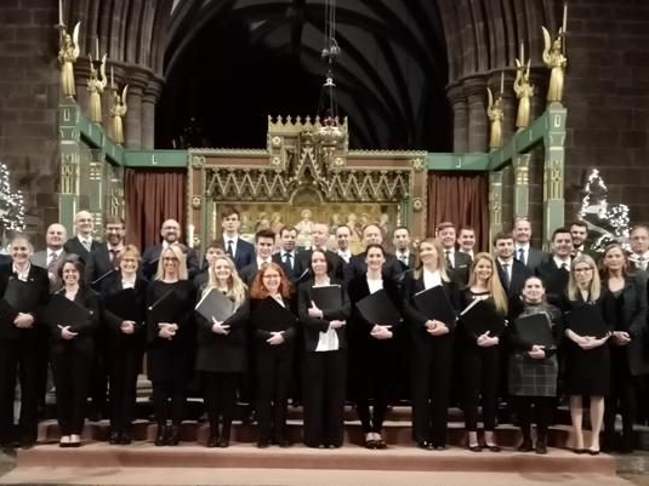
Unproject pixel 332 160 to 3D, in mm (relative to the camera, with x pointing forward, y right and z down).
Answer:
(11843, 109, -1076)

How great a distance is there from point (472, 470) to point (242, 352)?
182 cm

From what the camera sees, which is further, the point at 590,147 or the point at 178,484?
the point at 590,147

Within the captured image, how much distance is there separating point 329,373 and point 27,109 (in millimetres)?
7626

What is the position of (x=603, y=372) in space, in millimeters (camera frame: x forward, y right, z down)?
(6432, 1949, 908)

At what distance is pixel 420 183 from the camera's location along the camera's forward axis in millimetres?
11970

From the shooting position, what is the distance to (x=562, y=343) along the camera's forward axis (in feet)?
21.6

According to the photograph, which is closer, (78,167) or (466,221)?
(78,167)

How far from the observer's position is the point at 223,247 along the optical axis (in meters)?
7.37

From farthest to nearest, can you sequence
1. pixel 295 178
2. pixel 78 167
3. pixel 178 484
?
pixel 295 178, pixel 78 167, pixel 178 484

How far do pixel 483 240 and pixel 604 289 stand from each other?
5.56m

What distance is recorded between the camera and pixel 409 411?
7630mm

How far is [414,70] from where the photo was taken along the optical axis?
23855 mm

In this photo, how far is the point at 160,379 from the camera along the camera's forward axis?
641 centimetres

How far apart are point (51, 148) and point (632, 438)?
8497mm

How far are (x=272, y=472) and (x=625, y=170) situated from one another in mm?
8037

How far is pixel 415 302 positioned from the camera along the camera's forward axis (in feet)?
21.0

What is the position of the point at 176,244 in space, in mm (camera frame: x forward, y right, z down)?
(6795, -1115, 9)

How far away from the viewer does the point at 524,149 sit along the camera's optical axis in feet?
33.7

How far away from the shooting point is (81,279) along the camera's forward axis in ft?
21.4

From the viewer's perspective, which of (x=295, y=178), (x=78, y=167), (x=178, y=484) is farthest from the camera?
(x=295, y=178)

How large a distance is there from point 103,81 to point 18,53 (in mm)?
2424
